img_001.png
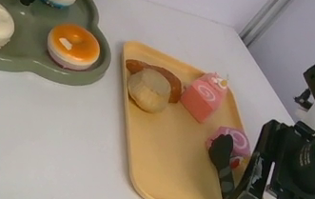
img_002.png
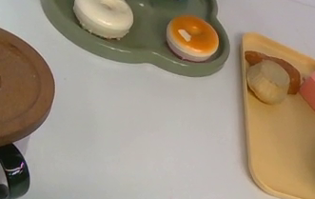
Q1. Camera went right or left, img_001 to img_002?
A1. Left.

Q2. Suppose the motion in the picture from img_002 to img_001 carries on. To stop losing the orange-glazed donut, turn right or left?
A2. Left.

